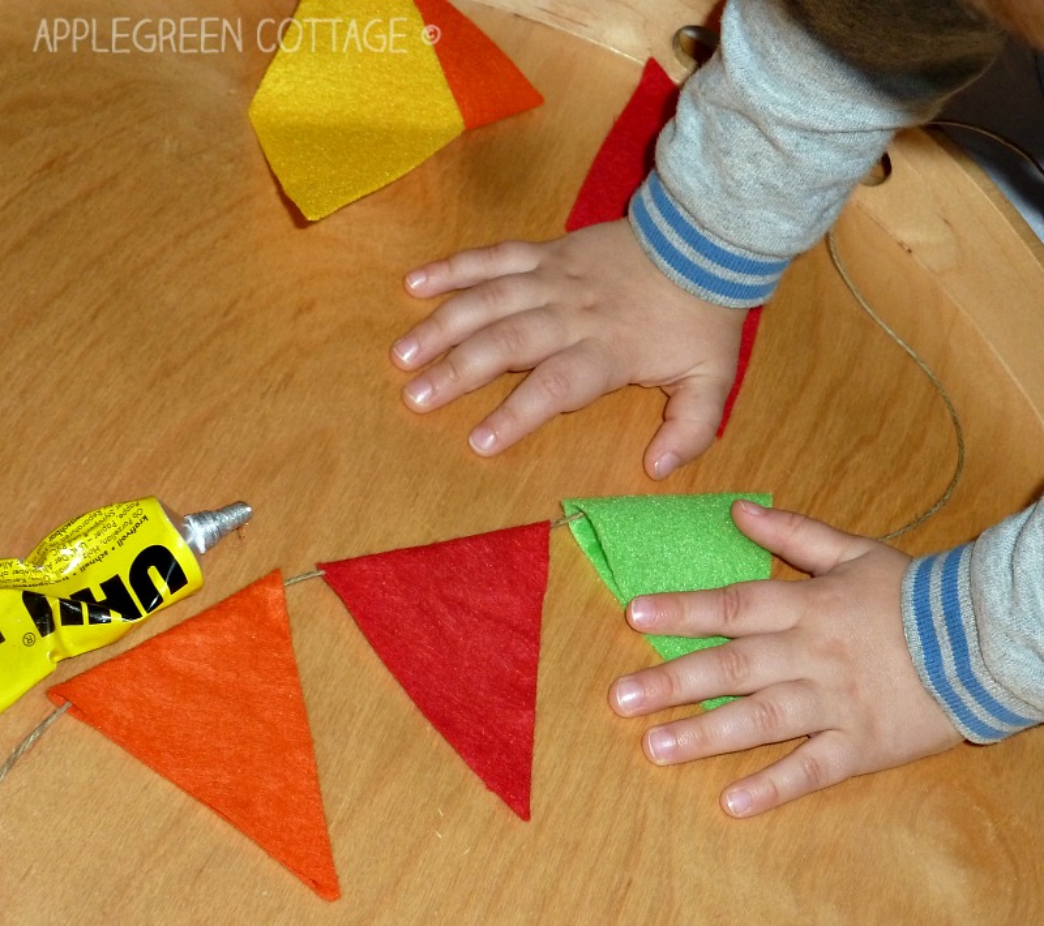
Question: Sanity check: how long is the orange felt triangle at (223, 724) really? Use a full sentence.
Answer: The span of the orange felt triangle at (223, 724) along its longest direction is 8.6 cm.

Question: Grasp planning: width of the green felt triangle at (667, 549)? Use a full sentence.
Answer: The real-world width of the green felt triangle at (667, 549) is close to 6.2 cm.

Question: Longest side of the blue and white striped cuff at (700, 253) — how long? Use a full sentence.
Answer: The true length of the blue and white striped cuff at (700, 253), not its pixel size, is 5.5 cm.

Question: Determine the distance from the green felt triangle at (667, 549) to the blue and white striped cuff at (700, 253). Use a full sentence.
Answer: The segment joining the green felt triangle at (667, 549) and the blue and white striped cuff at (700, 253) has a length of 10.9 cm.

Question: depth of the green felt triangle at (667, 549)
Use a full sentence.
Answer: The camera is separated from the green felt triangle at (667, 549) by 55.9 cm.

